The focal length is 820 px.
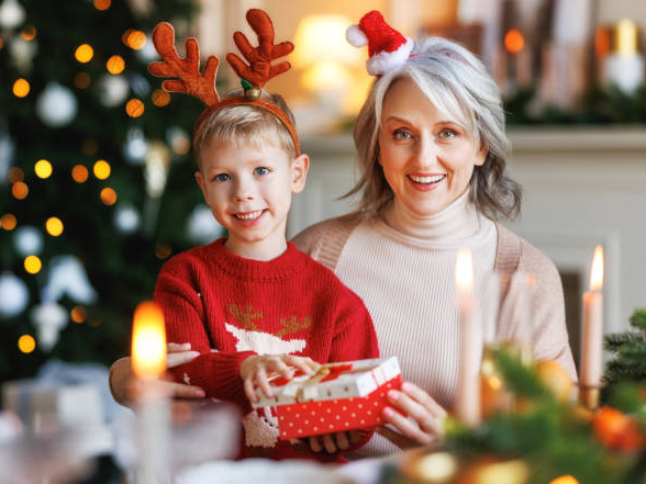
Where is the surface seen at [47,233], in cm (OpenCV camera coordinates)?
(-115, -4, 342)

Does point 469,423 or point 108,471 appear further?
point 108,471

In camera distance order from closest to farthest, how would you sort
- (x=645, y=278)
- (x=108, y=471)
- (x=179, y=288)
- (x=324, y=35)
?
(x=179, y=288), (x=108, y=471), (x=645, y=278), (x=324, y=35)

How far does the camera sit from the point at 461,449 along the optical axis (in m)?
0.68

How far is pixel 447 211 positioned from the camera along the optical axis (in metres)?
1.68

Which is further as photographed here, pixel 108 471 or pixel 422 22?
pixel 422 22

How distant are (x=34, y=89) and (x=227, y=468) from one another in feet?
9.84

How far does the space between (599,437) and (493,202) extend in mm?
1102

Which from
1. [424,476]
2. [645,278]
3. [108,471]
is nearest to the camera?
[424,476]

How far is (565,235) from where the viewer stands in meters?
3.44

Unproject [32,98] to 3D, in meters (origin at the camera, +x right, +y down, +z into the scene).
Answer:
(-1.21, -0.60, 3.42)

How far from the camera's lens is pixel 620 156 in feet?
10.8

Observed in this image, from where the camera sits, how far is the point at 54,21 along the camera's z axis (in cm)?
342

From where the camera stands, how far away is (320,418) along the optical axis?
3.72 feet

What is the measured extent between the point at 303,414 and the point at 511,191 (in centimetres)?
83

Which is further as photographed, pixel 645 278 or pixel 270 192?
pixel 645 278

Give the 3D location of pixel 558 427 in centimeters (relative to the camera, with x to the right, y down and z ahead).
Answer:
(18, 15, 64)

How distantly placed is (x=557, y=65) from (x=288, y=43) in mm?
2363

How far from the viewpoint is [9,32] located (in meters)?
3.32

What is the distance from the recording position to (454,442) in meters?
0.69

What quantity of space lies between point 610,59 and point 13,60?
2.45m

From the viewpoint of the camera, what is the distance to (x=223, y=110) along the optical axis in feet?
4.66

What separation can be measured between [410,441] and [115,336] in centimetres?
250
